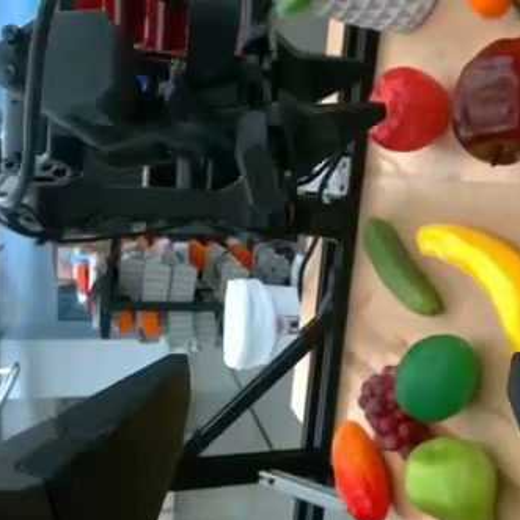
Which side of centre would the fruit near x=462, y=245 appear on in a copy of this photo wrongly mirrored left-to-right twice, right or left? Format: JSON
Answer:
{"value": "right"}
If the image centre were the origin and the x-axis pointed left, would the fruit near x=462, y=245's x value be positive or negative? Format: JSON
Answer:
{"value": "negative"}
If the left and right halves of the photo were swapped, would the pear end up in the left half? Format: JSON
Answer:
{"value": "yes"}
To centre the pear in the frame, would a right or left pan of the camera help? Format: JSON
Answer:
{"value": "right"}
